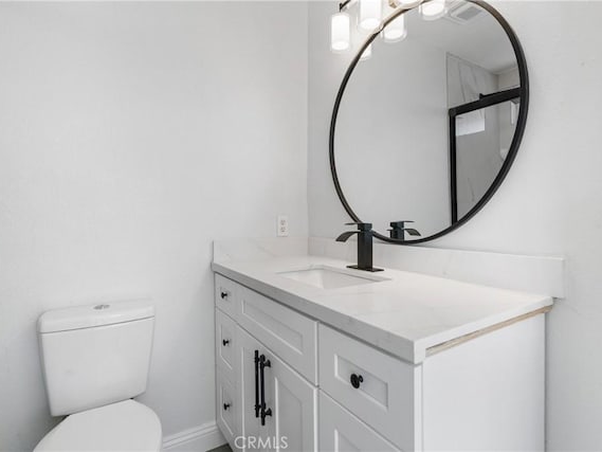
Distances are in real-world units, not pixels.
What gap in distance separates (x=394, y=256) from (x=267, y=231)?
0.69 metres

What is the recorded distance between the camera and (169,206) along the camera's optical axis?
151 centimetres

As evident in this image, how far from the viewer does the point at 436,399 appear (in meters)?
0.65

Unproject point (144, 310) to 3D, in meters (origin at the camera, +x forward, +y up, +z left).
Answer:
(1.32, -0.33, 0.61)

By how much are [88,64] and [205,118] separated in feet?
1.58

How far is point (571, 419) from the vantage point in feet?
2.86

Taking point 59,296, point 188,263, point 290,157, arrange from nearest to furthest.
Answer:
1. point 59,296
2. point 188,263
3. point 290,157

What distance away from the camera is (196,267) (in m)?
1.58

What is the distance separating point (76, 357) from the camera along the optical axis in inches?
47.2

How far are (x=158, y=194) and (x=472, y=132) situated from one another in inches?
49.4

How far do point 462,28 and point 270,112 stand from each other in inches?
37.7

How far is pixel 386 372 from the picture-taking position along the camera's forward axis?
67 cm

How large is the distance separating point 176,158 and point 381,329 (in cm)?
122

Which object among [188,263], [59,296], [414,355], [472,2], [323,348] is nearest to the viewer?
[414,355]

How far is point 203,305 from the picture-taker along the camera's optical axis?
1602 millimetres

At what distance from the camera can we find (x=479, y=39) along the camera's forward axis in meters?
1.07

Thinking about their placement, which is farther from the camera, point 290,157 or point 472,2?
point 290,157

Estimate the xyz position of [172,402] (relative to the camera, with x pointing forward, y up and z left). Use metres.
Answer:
(1.53, -0.80, 0.58)

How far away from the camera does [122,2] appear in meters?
1.41

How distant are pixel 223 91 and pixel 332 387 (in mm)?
1398

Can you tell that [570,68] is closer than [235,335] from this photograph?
Yes

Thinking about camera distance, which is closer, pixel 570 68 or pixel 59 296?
pixel 570 68

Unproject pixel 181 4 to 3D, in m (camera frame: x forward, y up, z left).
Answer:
(1.53, 1.00, 0.54)
